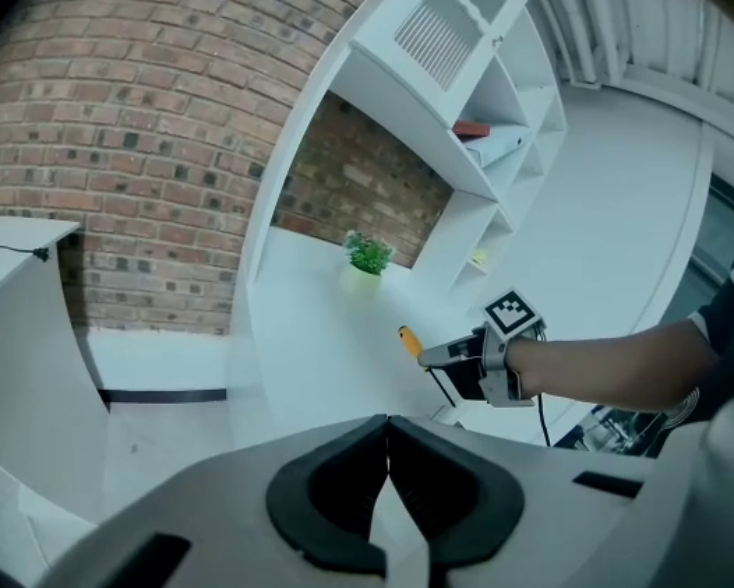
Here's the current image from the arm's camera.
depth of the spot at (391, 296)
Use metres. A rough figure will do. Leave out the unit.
0.76
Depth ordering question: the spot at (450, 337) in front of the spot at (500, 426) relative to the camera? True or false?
true
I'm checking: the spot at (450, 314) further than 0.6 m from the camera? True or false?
true
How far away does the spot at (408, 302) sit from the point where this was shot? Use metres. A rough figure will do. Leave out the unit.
0.79
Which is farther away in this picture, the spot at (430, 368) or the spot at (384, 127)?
spot at (384, 127)
